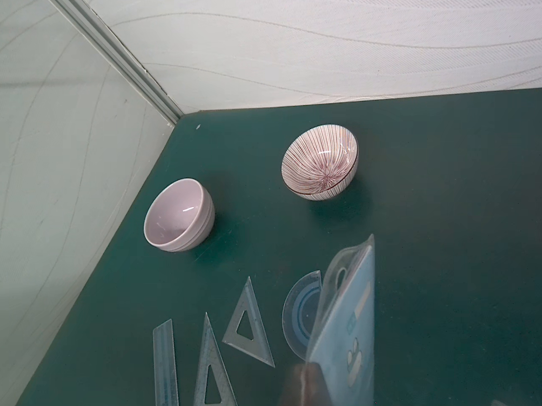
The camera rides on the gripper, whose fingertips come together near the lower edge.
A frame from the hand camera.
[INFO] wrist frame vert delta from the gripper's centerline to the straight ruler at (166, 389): 27 cm down
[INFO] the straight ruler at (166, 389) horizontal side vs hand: Left
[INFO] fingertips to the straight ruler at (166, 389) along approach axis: 18 cm
